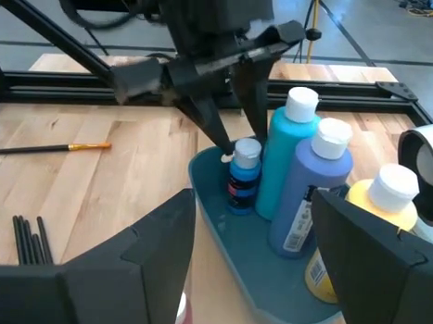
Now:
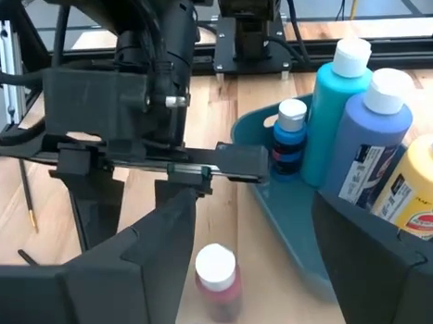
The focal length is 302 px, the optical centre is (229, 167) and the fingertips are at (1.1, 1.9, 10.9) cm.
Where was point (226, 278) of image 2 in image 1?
[179, 314]
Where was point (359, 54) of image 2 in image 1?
[308, 103]
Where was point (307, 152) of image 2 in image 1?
[261, 188]
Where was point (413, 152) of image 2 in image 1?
[352, 195]
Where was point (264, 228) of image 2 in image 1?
[218, 261]
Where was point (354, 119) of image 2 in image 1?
[303, 162]
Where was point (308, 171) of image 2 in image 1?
[262, 206]
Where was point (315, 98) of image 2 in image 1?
[269, 139]
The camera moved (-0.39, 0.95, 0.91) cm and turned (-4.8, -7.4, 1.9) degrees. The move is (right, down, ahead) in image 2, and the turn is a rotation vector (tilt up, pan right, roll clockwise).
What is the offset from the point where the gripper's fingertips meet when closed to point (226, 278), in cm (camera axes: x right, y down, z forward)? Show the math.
Match in image 1: (179, 314)
Lens distortion: small
Corrected for the turn = (179, 314) rotated by (4.8, 7.4, -1.9) degrees = (224, 283)
Parallax in y = 283 - 278 = 5 px, too small to triangulate
Depth ≈ 19.4 cm
Right of the camera = (x - centre x) × depth / focal length = (226 - 229) × 19.4 / 302 = -0.2 cm
Down from the camera = (y - centre y) × depth / focal length = (278 - 167) × 19.4 / 302 = 7.1 cm
Offset = (right, down, depth) - fingertips = (-0.2, 7.1, 19.4) - (1.1, 1.9, 10.9) = (-1.3, 5.2, 8.5) cm
Between the fingers? no
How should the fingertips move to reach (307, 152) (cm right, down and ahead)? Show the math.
Match in image 1: (261, 188)
Lens distortion: small
Corrected for the turn = (261, 188) rotated by (4.8, 7.4, -1.9) degrees = (301, 161)
Parallax in y = 161 - 152 = 9 px, too small to triangulate
Depth ≈ 32.4 cm
Right of the camera = (x - centre x) × depth / focal length = (307 - 229) × 32.4 / 302 = 8.4 cm
Down from the camera = (y - centre y) × depth / focal length = (152 - 167) × 32.4 / 302 = -1.6 cm
Offset = (right, down, depth) - fingertips = (8.4, -1.6, 32.4) - (1.1, 1.9, 10.9) = (7.3, -3.5, 21.5) cm
Between the fingers? no
